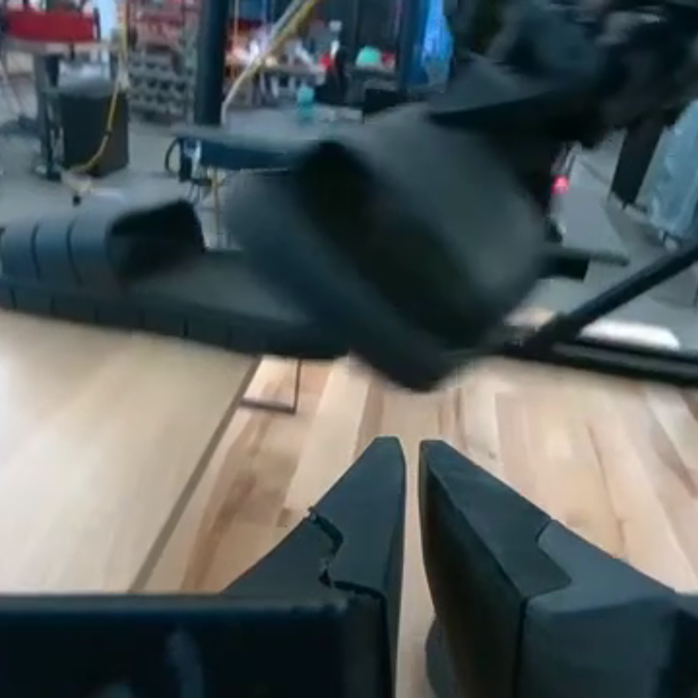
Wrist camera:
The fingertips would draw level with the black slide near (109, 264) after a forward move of 27.2 cm.
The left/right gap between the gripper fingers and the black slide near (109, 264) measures 15.7 cm to the left.
